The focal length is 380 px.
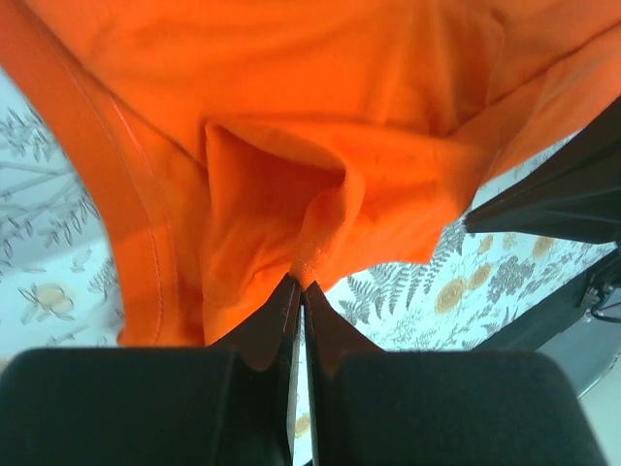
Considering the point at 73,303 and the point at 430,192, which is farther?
the point at 430,192

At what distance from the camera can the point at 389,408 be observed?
3.0cm

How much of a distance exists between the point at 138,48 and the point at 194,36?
0.82 inches

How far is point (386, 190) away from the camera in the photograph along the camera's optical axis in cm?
20.8

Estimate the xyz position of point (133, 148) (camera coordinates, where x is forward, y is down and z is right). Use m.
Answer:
(0.146, -0.034, -0.065)

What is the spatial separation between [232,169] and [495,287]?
0.333 m

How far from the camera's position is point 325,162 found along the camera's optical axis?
6.85 inches

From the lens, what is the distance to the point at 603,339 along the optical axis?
76.5 cm

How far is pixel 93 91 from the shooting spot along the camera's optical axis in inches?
5.22

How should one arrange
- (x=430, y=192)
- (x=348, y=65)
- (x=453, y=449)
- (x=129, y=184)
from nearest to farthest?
(x=453, y=449) < (x=129, y=184) < (x=348, y=65) < (x=430, y=192)

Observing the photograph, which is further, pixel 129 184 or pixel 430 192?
pixel 430 192

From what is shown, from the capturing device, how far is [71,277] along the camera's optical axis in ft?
0.543

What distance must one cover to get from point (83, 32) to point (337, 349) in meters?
0.123

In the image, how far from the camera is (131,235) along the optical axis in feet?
0.543

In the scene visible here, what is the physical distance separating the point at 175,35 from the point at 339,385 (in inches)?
5.46

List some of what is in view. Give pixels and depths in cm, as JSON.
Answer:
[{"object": "orange cloth", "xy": [320, 97], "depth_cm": 18.2}]

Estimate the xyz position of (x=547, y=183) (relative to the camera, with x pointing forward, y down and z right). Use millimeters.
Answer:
(196, -27, 127)

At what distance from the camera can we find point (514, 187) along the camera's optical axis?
0.208 m
